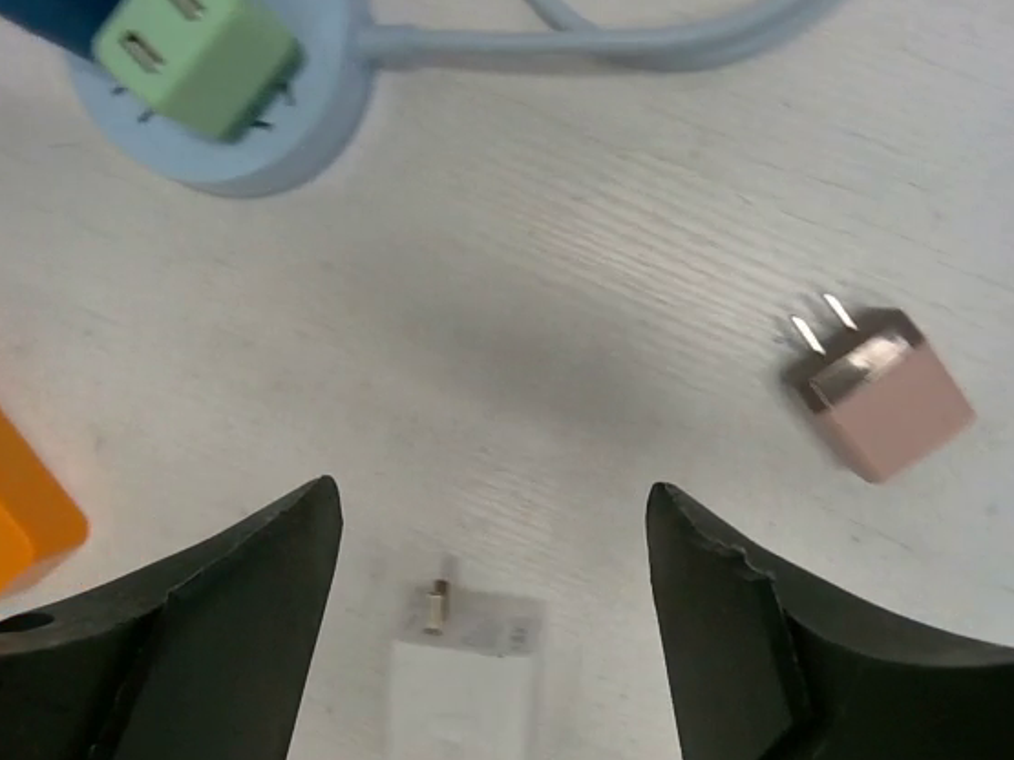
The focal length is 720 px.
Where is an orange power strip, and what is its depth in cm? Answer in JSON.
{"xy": [6, 517], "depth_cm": 26.7}
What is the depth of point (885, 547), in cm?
25.9
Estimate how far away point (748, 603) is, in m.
0.087
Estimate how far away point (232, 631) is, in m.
0.097
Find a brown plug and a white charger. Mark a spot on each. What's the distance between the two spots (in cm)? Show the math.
Brown plug: pixel (876, 386), depth ≈ 22.6 cm
White charger: pixel (466, 656), depth ≈ 25.1 cm
Difference in the image plane ≈ 16.2 cm
Depth difference = 25.1 - 22.6 = 2.5 cm
Total distance = √(difference in the image plane² + depth difference²) = √(16.2² + 2.5²) = 16.4 cm
